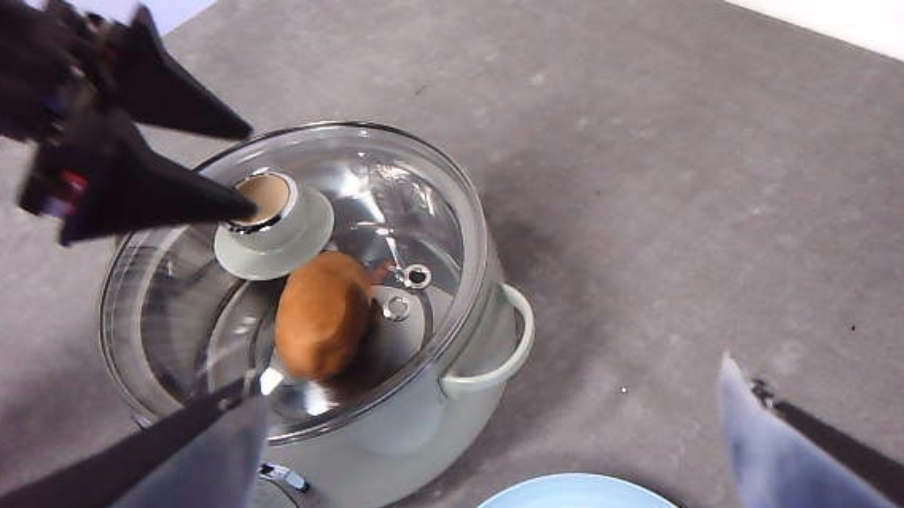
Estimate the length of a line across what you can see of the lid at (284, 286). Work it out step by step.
Real size ≈ 23.7 cm
Edge pixels: (126, 393), (459, 170)
Apparent size = √((459 - 126)² + (393 - 170)²) = 401 px
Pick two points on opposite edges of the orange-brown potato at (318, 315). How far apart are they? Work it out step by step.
Real size ≈ 5.9 cm
Edge pixels: (277, 315), (370, 315)
Apparent size = 370 - 277 = 93 px
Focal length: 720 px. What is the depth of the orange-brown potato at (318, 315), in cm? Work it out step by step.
Distance from the camera = focal length · real size / apparent size = 720 · 5.9 / 93 = 45.7 cm
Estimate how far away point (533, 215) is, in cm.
61.4
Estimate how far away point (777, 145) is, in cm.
62.3
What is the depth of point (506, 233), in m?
0.607
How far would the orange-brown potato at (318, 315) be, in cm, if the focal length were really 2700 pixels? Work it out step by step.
Distance from the camera = focal length · real size / apparent size = 2700 · 5.9 / 93 = 171.3 cm
